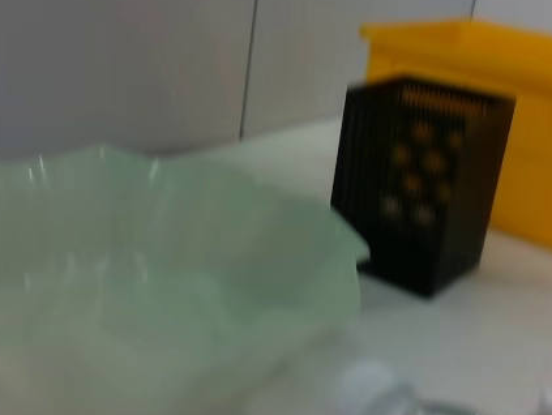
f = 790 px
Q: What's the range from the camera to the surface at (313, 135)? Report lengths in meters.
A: 0.741m
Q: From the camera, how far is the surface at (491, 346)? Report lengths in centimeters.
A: 41.0cm
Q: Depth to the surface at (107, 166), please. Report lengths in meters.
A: 0.447m
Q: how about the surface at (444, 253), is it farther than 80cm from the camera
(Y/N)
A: N
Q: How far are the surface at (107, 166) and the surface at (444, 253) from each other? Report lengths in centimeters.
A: 19.3cm
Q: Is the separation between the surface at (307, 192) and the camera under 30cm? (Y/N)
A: N
